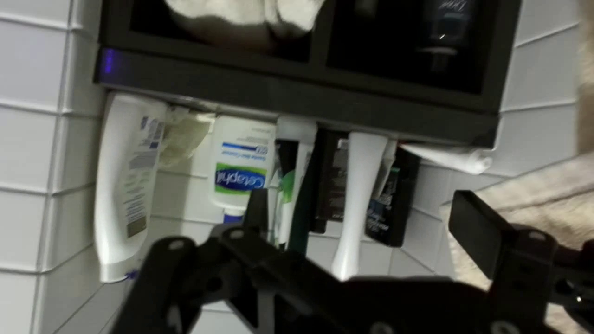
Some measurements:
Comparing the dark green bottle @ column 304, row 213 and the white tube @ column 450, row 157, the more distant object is the dark green bottle.
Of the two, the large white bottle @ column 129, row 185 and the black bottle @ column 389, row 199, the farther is the black bottle.
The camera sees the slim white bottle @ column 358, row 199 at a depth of 43.2 cm.
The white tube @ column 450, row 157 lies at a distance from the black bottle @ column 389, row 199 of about 15.2 cm.
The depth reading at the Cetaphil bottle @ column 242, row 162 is 52.1 cm.
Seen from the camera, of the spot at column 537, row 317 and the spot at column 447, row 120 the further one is the spot at column 447, row 120.
